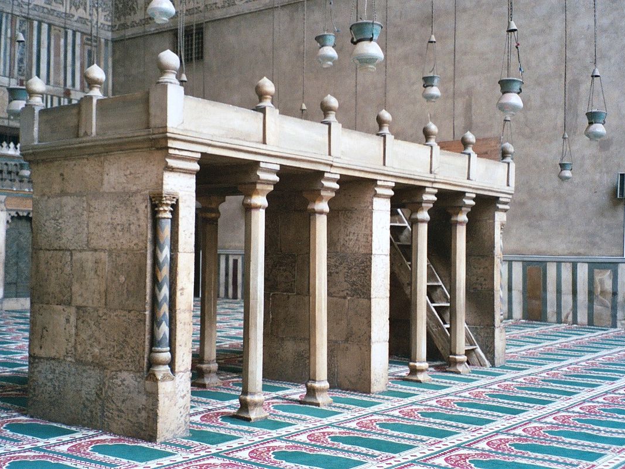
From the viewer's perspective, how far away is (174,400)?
5332mm

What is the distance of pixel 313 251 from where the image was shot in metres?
6.71

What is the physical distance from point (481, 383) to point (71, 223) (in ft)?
14.7

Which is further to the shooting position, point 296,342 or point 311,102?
point 311,102

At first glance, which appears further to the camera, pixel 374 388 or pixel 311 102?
pixel 311 102

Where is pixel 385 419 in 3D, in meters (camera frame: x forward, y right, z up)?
(6.16, 0.58, -1.48)

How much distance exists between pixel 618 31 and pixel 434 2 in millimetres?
3595

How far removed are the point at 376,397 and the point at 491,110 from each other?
28.9ft

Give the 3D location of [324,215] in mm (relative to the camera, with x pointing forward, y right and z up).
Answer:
(6754, 103, 168)

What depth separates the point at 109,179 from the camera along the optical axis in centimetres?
559

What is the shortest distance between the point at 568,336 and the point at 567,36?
552 cm

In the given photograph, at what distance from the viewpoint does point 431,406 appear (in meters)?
6.72

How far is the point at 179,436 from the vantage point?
5.36 meters

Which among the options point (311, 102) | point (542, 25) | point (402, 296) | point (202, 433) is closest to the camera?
point (202, 433)

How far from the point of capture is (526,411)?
6.61 m

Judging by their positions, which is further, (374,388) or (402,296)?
(402,296)

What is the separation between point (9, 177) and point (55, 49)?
6.10 m

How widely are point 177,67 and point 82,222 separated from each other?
1.38 m

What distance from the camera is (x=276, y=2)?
1745 cm

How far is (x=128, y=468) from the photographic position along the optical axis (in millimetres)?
4546

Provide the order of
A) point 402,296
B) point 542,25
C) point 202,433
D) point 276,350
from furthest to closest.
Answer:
point 542,25 → point 402,296 → point 276,350 → point 202,433

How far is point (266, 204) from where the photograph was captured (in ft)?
20.1

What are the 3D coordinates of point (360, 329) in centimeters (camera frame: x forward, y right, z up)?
(737, 46, -91)
